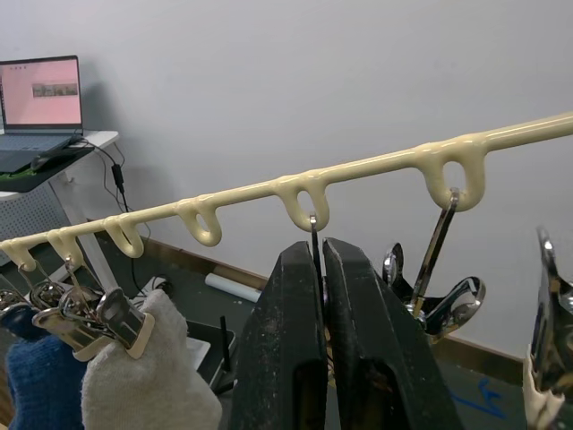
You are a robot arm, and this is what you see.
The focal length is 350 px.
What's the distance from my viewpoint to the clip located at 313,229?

4.3 inches.

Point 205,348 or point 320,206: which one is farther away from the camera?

Point 205,348.

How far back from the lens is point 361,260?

3.2 inches.

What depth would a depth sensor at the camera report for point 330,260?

3.4 inches.

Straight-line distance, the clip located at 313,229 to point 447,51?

27.0 inches.

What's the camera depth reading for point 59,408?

6.8 inches.

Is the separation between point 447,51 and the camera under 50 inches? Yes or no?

Yes.

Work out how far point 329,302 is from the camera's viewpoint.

3.1 inches.

